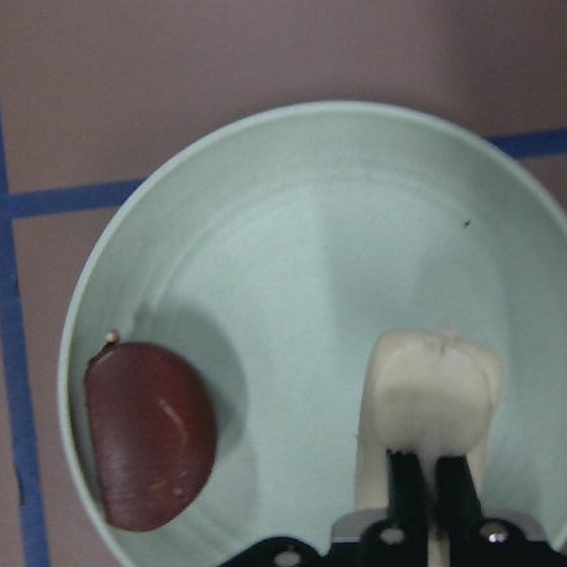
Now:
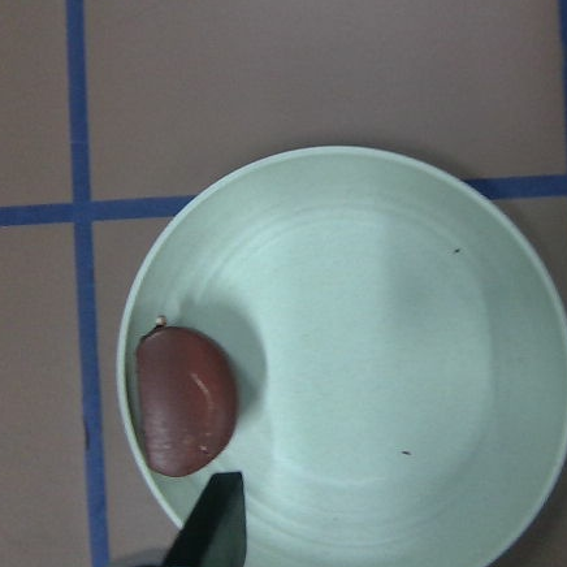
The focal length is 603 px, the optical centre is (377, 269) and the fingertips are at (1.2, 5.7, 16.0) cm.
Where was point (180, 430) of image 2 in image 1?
[147, 473]
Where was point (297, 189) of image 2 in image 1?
[273, 161]
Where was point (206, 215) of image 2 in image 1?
[161, 200]
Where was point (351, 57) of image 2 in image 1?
[326, 3]
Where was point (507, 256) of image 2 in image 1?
[529, 226]
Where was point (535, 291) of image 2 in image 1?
[563, 265]
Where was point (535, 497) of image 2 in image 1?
out of view
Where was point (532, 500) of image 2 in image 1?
out of view
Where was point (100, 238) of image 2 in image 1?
[24, 240]
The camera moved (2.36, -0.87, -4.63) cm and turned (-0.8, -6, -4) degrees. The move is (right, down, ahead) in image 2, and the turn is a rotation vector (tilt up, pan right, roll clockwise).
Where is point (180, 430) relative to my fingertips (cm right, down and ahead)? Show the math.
In image 1: (147, 473)
Lens distortion: small
With the camera's turn undone = (147, 473) rotated by (0.8, 6, 4) degrees = (205, 443)
Parallax in x = 205 - 180 = 25 px
Pixels from centre = 205 - 377 = -172 px
Depth = (focal length * move right - pixels from centre * move ahead) / parallax = (603 * 2.36 - (-172) * (-4.63)) / 25 = (1423.08 - 796.36) / 25 = 626.72 / 25 = 25.1 cm
Right of the camera = (x - centre x) * depth / focal length = (180 - 377) * 25.1 / 603 = -8.2 cm
Down from the camera = (y - centre y) * depth / focal length = (430 - 269) * 25.1 / 603 = 6.7 cm
Offset = (right, down, depth) - fingertips = (-8.2, 6.7, 25.1) - (1.2, 5.7, 16.0) = (-9.4, 1.0, 9.1) cm
Between the fingers? no
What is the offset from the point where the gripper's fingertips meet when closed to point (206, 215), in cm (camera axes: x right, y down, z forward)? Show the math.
In image 1: (161, 200)
Lens distortion: small
With the camera's turn undone = (161, 200) rotated by (0.8, 6, 4) degrees = (235, 181)
Parallax in y = 181 - 215 = -34 px
Pixels from centre = 181 - 269 = -88 px
Depth = (focal length * move down - pixels from centre * move ahead) / parallax = (603 * (-0.87) - (-88) * (-4.63)) / (-34) = (-524.61 - 407.44) / (-34) = -932.05 / (-34) = 27.4 cm
Right of the camera = (x - centre x) * depth / focal length = (206 - 377) * 27.4 / 603 = -7.8 cm
Down from the camera = (y - centre y) * depth / focal length = (215 - 269) * 27.4 / 603 = -2.5 cm
Offset = (right, down, depth) - fingertips = (-7.8, -2.5, 27.4) - (1.2, 5.7, 16.0) = (-9.0, -8.2, 11.4) cm
Between the fingers? no
